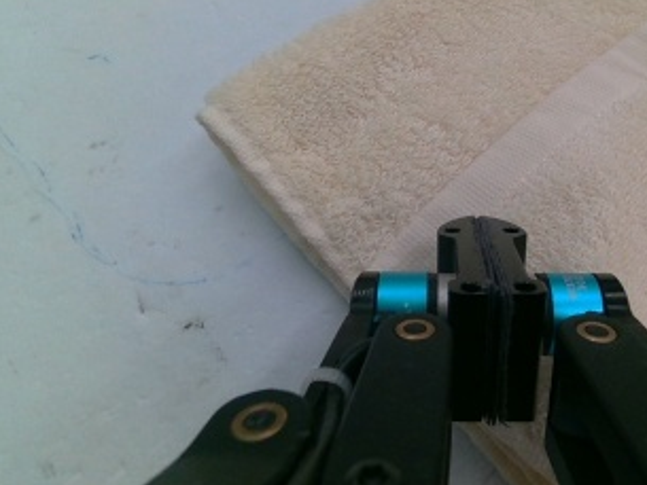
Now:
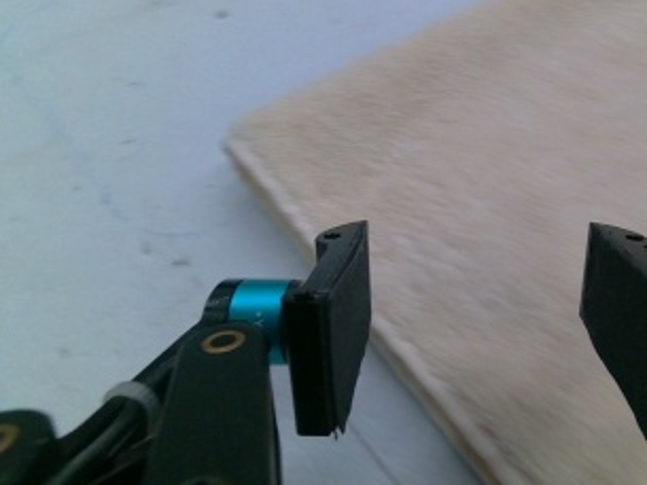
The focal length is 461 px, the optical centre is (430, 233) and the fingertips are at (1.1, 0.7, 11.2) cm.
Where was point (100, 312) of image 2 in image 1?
[92, 404]
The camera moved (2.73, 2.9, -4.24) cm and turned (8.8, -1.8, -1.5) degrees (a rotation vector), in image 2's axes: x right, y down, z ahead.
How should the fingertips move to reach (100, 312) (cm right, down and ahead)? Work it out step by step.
Match in image 1: (92, 404)
Lens distortion: small
With the camera's turn undone = (92, 404) rotated by (-8.8, 1.8, 1.5) degrees = (86, 475)
Parallax in y = 475 - 312 = 163 px
Pixels from centre = 475 - 233 = 242 px
Depth = (focal length * move down - pixels from centre * move ahead) / parallax = (461 * 2.9 - 242 * (-4.24)) / 163 = (1336.9 - (-1026.08)) / 163 = 2362.98 / 163 = 14.5 cm
Right of the camera = (x - centre x) * depth / focal length = (100 - 430) * 14.5 / 461 = -10.4 cm
Down from the camera = (y - centre y) * depth / focal length = (312 - 233) * 14.5 / 461 = 2.5 cm
From the fingertips = (right, down, depth) - fingertips = (-10.4, 2.5, 14.5) - (1.1, 0.7, 11.2) = (-11.5, 1.8, 3.3) cm
Between the fingers? no
